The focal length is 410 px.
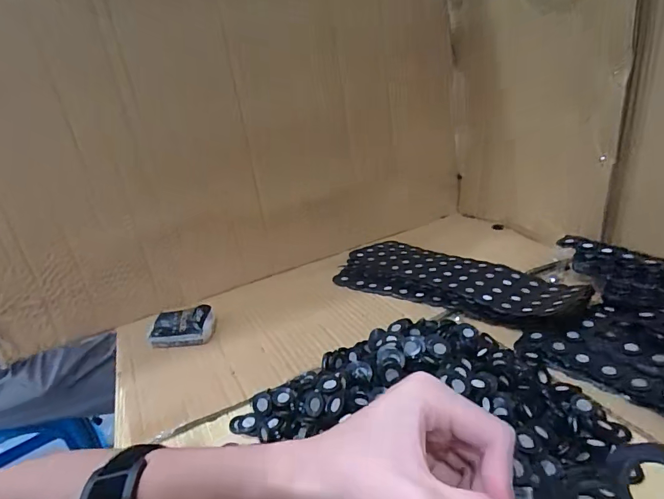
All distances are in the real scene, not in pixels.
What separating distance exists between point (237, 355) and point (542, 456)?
0.954 ft

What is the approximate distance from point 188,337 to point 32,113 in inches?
12.33

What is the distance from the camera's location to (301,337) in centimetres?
45.3

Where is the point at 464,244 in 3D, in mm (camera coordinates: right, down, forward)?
(217, -8, 667)

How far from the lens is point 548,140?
0.640 metres

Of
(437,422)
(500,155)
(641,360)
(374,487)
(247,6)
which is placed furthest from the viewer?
(500,155)

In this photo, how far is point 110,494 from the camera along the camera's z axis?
0.763 feet

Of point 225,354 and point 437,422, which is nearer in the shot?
point 437,422

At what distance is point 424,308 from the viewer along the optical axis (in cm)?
48.0

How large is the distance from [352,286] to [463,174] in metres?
0.333

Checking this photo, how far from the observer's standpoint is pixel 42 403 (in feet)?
2.467

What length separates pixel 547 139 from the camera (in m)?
0.641

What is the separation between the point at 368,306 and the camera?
0.503m

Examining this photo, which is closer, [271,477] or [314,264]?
[271,477]

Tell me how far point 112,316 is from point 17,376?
391mm

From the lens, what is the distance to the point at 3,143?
493mm

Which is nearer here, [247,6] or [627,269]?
[627,269]

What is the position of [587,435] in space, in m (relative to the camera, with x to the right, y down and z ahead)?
(0.185, 0.135, 0.296)

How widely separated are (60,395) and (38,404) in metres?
0.035

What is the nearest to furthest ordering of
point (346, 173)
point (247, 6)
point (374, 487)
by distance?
1. point (374, 487)
2. point (247, 6)
3. point (346, 173)

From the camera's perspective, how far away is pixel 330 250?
2.146 ft

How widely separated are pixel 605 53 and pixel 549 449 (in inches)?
19.23

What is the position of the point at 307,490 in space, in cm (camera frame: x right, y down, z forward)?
(-1.1, 11.3, 19.2)
